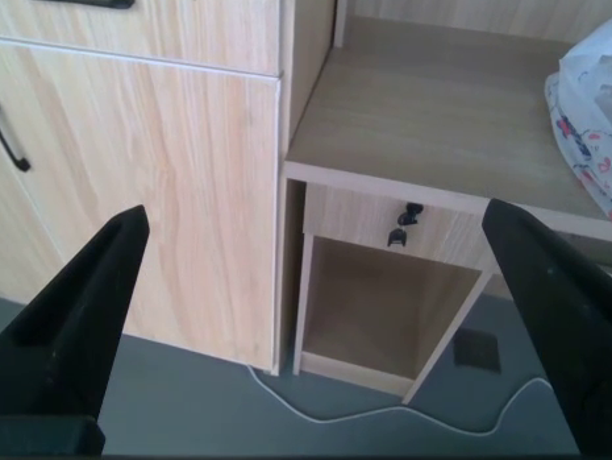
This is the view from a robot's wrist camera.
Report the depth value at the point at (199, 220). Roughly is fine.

approx. 27 inches

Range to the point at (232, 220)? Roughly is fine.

approx. 26 inches

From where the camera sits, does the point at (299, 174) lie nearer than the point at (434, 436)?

yes

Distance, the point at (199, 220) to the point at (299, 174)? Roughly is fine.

approx. 8 inches

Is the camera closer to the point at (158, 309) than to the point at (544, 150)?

no

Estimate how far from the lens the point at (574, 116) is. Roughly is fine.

approx. 22 inches

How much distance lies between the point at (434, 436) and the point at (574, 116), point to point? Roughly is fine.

approx. 30 inches

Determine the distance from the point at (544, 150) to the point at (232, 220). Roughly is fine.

approx. 17 inches

